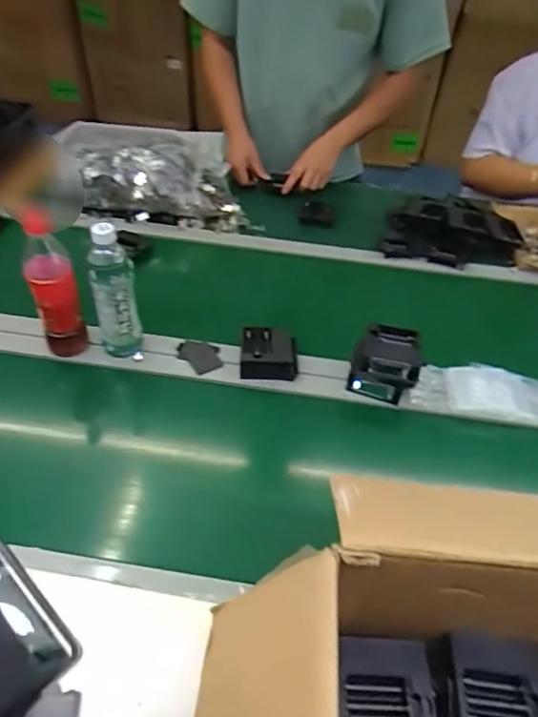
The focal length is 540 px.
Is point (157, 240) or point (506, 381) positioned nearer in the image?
point (506, 381)

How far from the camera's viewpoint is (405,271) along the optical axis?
1.12 metres

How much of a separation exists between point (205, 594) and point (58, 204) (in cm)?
97.6

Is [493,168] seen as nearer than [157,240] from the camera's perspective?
No

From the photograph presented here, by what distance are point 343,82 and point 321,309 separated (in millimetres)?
520

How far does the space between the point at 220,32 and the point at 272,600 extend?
4.514 feet

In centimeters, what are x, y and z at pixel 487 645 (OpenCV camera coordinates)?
(20.2, 26.4, 49.7)

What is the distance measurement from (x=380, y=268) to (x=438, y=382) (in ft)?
1.17

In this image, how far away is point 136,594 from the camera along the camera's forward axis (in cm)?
61.3

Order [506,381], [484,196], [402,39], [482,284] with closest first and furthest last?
[506,381] < [482,284] < [402,39] < [484,196]

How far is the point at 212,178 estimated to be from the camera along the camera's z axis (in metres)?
1.23

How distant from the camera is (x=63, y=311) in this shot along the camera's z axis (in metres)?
0.81

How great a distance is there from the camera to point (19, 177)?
49.20 inches

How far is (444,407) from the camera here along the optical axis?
820mm

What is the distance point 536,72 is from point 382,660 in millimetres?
1296

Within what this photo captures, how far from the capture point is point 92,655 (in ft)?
1.86

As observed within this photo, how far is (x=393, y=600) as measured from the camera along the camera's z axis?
45.4cm

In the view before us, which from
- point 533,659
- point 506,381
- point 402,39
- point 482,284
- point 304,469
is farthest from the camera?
point 304,469

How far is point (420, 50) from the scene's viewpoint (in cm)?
124.1

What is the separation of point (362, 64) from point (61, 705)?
128.8cm

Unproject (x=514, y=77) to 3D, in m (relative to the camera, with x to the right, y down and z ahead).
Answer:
(0.571, -0.653, 1.255)

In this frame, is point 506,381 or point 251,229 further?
point 251,229

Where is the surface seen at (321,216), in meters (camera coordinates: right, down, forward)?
(0.116, -0.310, 1.181)
